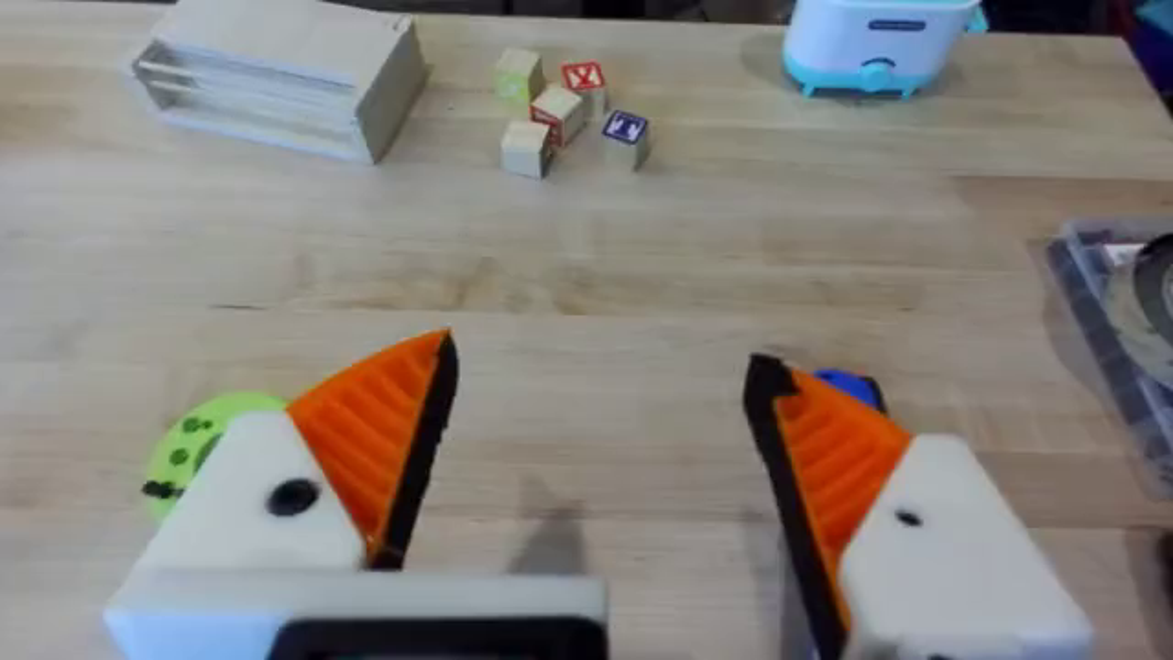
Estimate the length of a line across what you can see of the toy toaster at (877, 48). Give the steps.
Real size ≈ 12.6 cm
Edges: (783, 48), (950, 48)
Size in pixels = 950 - 783 = 167 px
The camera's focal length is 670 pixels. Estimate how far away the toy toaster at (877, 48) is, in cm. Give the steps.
Depth = focal length · real size / size in pixels = 670 · 12.6 / 167 = 50.6 cm
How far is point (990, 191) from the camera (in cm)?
52.5
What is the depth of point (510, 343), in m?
0.443
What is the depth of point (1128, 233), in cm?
47.5
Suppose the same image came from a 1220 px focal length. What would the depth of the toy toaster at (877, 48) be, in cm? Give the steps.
Depth = focal length · real size / size in pixels = 1220 · 12.6 / 167 = 92.0 cm
